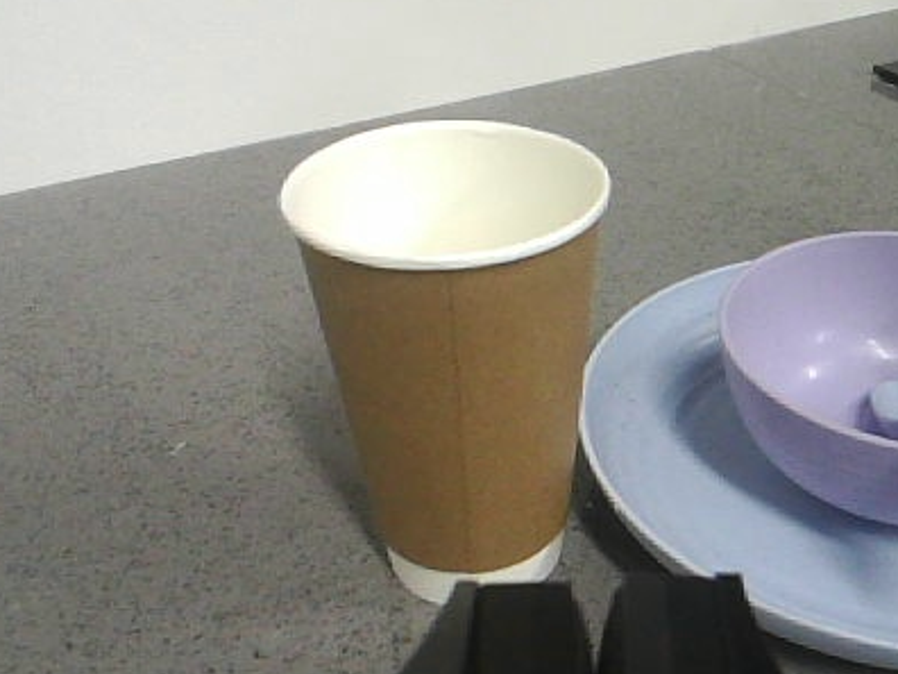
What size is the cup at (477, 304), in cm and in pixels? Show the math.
Real size ≈ 14.5 cm
Endpoints: (425, 124), (553, 566)
Size in pixels = sqrt((553 - 425)^2 + (566 - 124)^2) = 460 px
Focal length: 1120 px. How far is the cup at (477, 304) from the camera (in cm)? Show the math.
Depth = focal length * real size / size in pixels = 1120 * 14.5 / 460 = 35.3 cm
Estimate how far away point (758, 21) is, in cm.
82.3
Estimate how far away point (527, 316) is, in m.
0.291
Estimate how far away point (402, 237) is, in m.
0.341
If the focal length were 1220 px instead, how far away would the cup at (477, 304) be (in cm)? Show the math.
Depth = focal length * real size / size in pixels = 1220 * 14.5 / 460 = 38.5 cm
